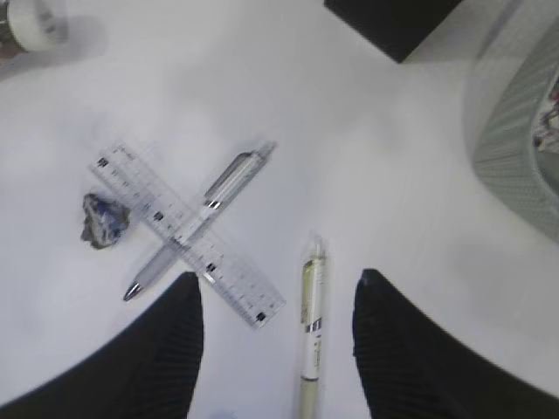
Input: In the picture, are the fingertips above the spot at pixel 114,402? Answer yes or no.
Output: Yes.
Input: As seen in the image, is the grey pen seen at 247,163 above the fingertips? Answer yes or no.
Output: Yes.
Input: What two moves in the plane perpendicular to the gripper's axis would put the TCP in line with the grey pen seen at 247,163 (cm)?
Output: 1.7 centimetres left and 3.2 centimetres down.
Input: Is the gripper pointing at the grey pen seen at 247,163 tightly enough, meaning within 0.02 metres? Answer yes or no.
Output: No.
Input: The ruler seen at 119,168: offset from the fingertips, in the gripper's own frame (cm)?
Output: 10.6 centimetres left, 3.5 centimetres down and 18.3 centimetres forward.
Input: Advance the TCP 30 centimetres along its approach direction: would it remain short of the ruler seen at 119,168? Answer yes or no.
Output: No.
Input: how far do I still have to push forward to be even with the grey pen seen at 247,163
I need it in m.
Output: About 0.183 metres.
